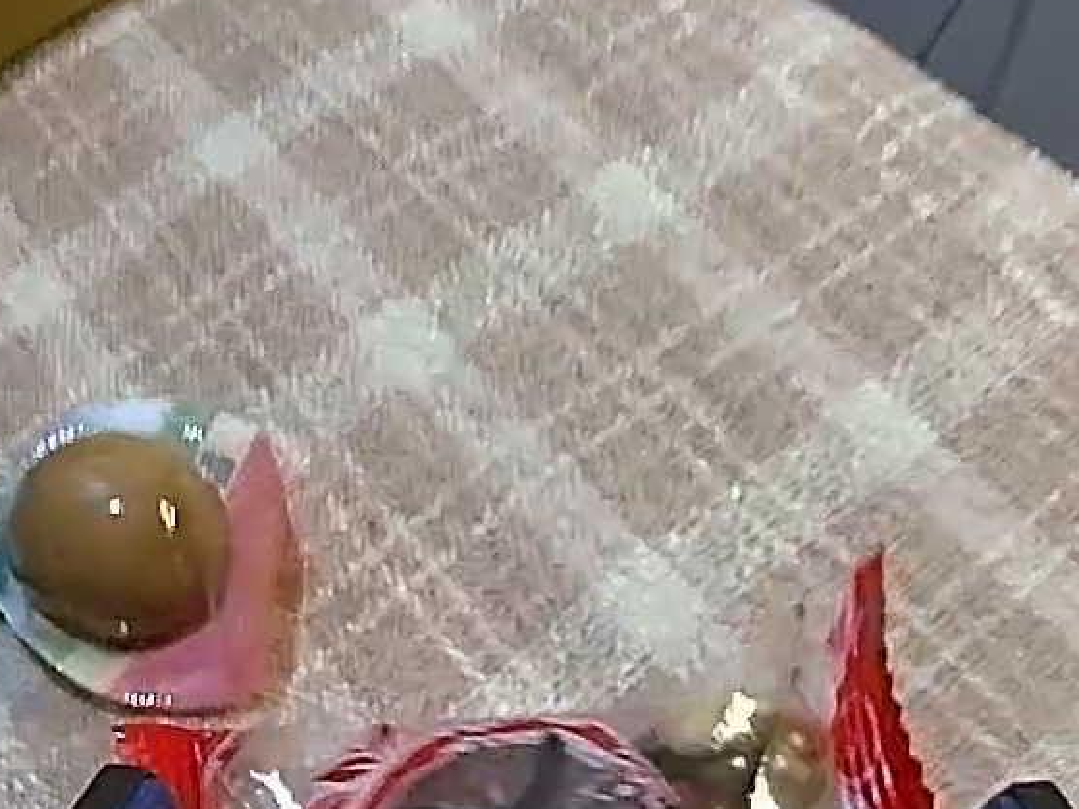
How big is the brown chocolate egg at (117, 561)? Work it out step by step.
Physical size ≈ 2.6 cm
Edge pixels: (117, 434), (117, 648)
Size in the image = 648 − 434 = 214 px
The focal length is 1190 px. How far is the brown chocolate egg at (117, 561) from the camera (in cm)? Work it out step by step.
Distance from the camera = focal length × physical size ÷ size in the image = 1190 × 2.6 ÷ 214 = 14.5 cm
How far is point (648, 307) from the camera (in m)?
0.16
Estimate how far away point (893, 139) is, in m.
0.17
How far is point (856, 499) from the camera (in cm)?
14.5
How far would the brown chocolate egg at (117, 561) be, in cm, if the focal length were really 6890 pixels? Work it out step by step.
Distance from the camera = focal length × physical size ÷ size in the image = 6890 × 2.6 ÷ 214 = 83.7 cm
